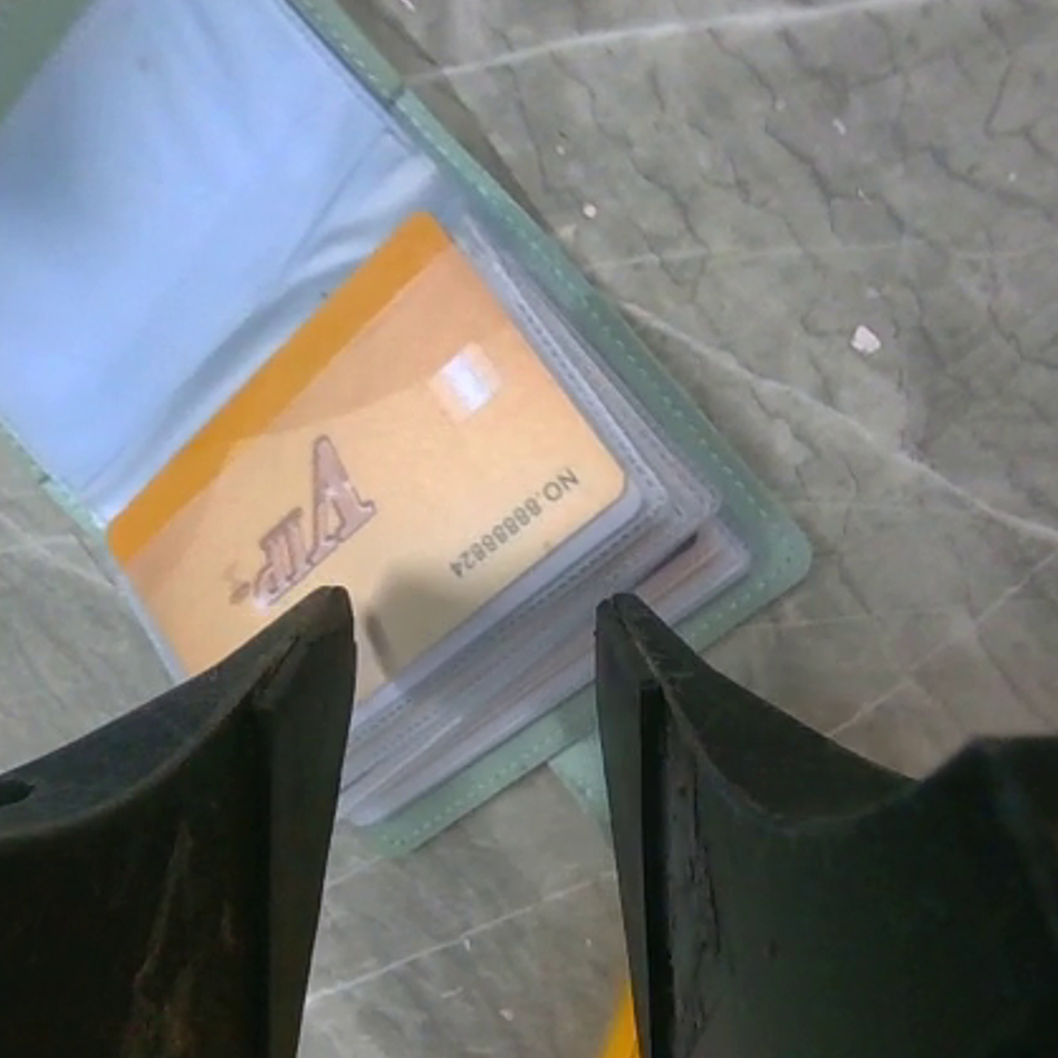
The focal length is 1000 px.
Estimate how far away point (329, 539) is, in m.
0.16
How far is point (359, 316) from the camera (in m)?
0.15
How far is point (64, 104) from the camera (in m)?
0.17
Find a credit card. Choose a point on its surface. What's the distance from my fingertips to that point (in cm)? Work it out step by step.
Where the fingertips would meet: at (490, 600), depth: about 14.9 cm
Credit card: at (405, 458), depth: about 15.3 cm
Ahead = object depth - fingertip depth = 15.3 - 14.9 = 0.4 cm
Right of the fingertips: about -1.3 cm
Down from the fingertips: about -2.1 cm
Total distance = sqrt(ahead^2 + right^2 + down^2) = sqrt(0.4^2 + (-1.3)^2 + (-2.1)^2) = 2.5 cm
